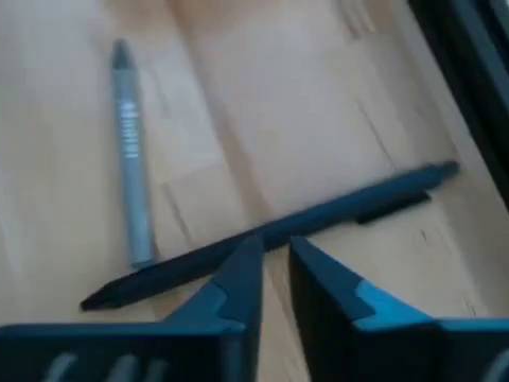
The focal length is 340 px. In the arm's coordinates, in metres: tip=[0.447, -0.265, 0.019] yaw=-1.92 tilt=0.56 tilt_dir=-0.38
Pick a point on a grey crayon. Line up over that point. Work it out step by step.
Grey crayon: at (129, 159)
Going straight down, the gripper lands at: (273, 251)
Gap right in the image ~ -0.055 m
Gap up in the image ~ 0.033 m
Image right, in the arm's axes = (cos(yaw), sin(yaw)) = (cos(-1.92), sin(-1.92)) = (-0.342, -0.940)
Image up, in the arm's axes = (-sin(yaw), cos(yaw)) = (0.940, -0.342)
Move = gap right * image right + gap up * image up = -0.055 * (-0.342, -0.940) + 0.033 * (0.940, -0.342) = (0.050, 0.040) m
New position = tip + move = (0.447, -0.265) + (0.050, 0.040) = (0.497, -0.225) m
Distance to move = sqrt(0.050**2 + 0.040**2) = 0.064 m
Already lined up (within 0.02 m)? 0.064 >= 0.02, so no
